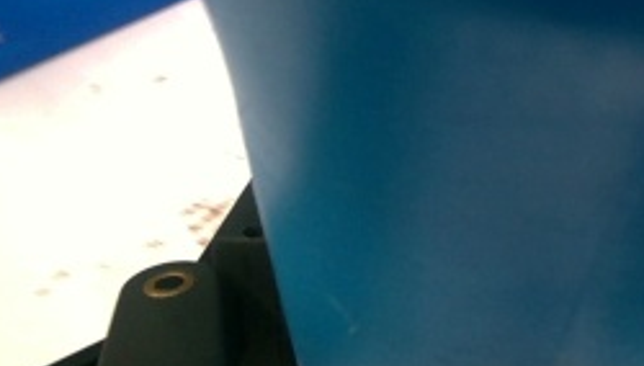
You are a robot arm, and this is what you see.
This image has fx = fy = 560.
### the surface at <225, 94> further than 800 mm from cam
Nope

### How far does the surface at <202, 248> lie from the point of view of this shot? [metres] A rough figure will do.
Somewhere near 0.28 m.

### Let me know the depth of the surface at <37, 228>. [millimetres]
I'd say 312 mm.

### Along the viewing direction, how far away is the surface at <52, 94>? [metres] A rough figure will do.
About 0.39 m.

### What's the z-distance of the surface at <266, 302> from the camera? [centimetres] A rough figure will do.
I'd say 9 cm.

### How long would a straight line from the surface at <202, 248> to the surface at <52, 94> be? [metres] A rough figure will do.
0.18 m or so.

